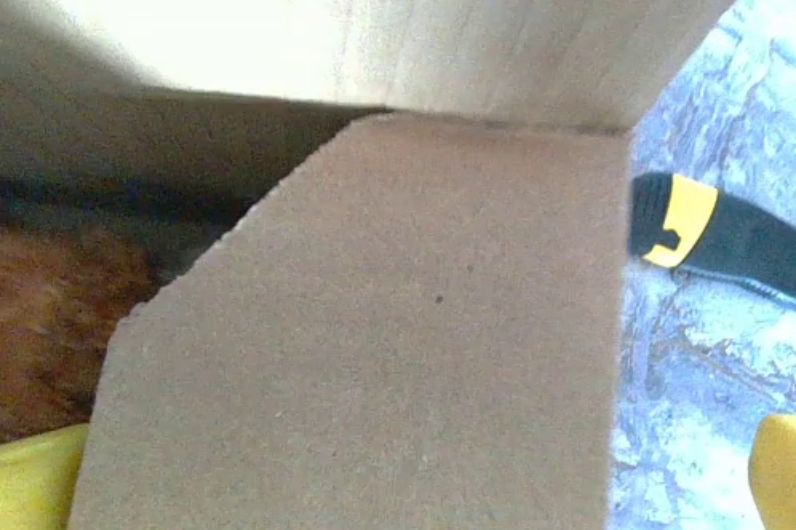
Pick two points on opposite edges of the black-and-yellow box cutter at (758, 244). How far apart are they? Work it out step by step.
True span ≈ 3.5 cm
Edges: (745, 288), (769, 212)
Span in the image = sqrt((769 - 745)^2 + (288 - 212)^2) = 80 px
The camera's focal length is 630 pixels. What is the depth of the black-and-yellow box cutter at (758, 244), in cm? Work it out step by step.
Depth = focal length * true span / span in the image = 630 * 3.5 / 80 = 27.6 cm
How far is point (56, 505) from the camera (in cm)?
7.4
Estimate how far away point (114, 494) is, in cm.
6.9
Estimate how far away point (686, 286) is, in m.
0.28
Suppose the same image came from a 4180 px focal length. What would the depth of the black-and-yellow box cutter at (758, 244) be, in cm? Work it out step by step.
Depth = focal length * true span / span in the image = 4180 * 3.5 / 80 = 182.9 cm
